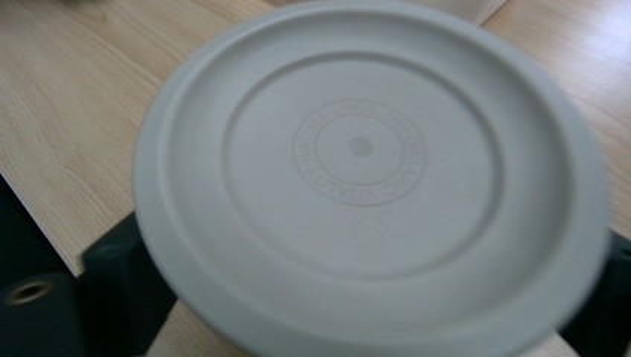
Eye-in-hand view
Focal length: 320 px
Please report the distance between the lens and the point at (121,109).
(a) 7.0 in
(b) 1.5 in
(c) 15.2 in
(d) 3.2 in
a
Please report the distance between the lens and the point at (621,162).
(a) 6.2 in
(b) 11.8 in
a
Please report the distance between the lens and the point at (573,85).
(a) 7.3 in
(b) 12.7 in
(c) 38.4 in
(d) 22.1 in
a
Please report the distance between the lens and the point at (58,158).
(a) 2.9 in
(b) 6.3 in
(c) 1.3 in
b
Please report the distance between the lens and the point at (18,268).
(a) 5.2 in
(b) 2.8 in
a
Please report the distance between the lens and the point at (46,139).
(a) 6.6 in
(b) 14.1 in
a
